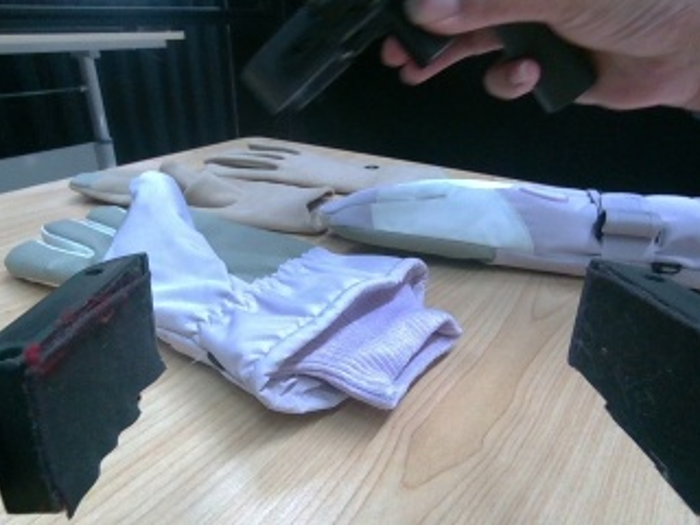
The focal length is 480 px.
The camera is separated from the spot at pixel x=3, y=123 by 1331 millimeters.
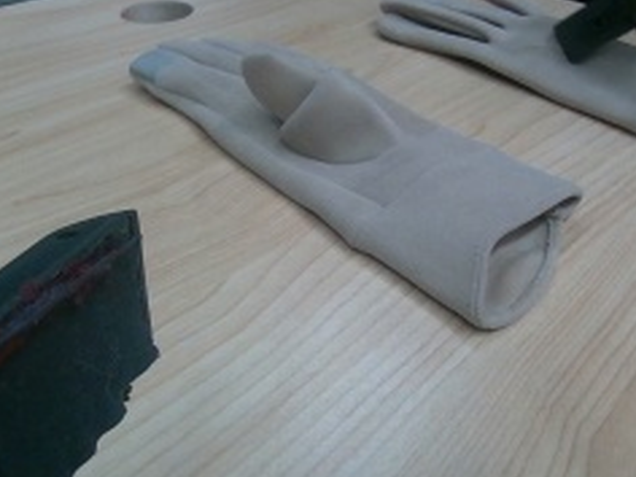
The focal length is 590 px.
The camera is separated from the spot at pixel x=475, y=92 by 316 millimeters.
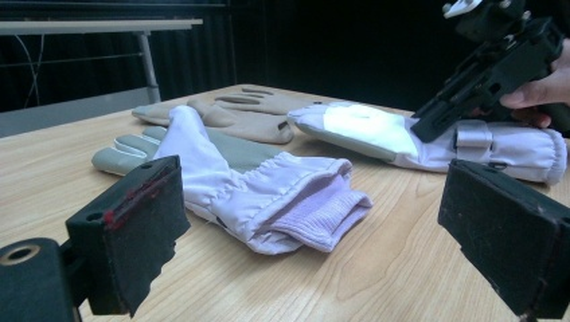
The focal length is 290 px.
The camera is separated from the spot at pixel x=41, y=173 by 291 millimeters.
